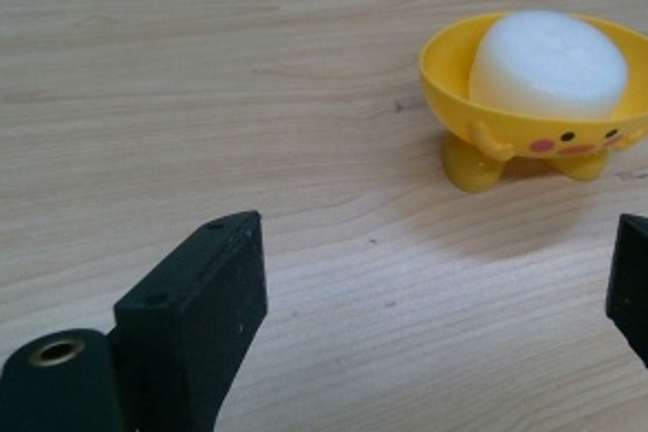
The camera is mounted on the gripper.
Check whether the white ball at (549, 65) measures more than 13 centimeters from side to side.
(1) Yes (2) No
2

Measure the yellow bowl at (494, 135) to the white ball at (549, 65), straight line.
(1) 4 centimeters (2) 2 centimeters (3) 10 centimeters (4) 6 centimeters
1

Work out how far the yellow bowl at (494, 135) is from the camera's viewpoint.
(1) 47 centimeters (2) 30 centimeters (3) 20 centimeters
3

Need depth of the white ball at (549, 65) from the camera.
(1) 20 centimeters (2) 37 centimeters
1

